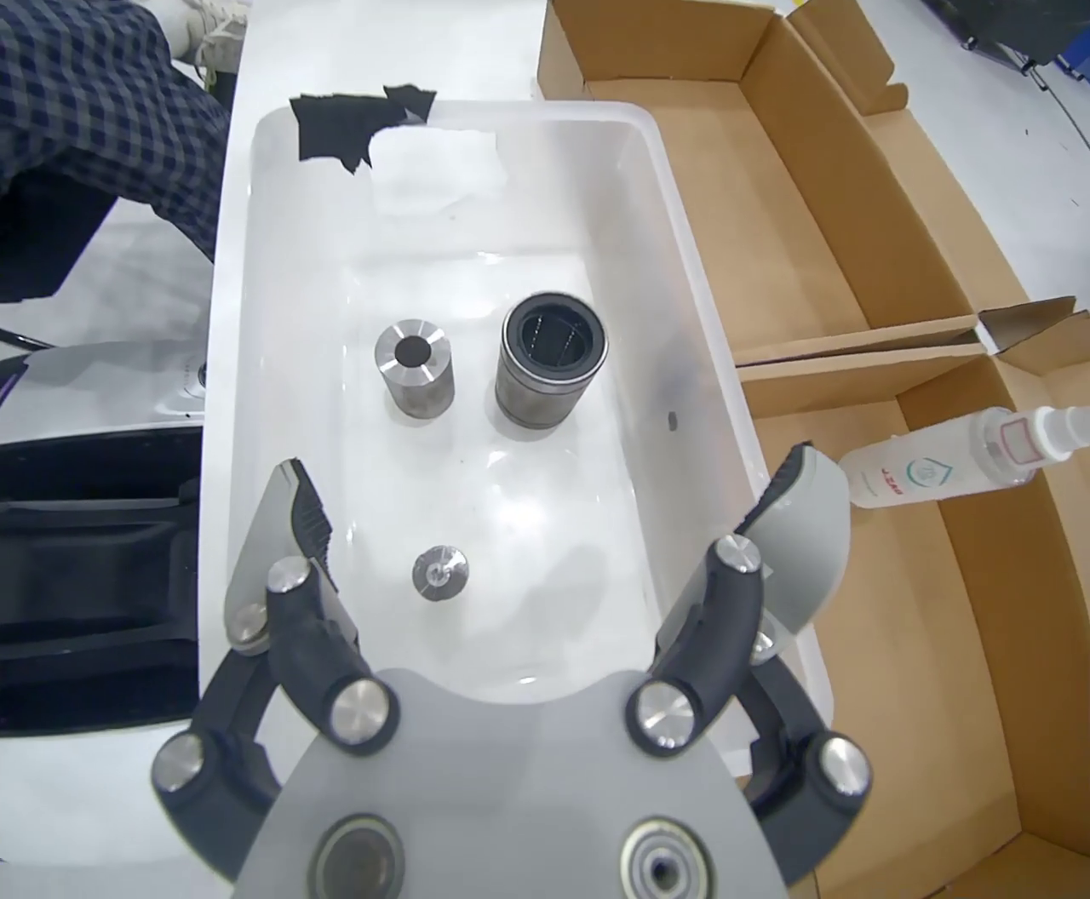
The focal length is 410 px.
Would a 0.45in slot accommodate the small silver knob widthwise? No
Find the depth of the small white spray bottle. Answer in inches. 7.3in
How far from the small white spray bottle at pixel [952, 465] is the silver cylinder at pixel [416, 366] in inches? 10.7in
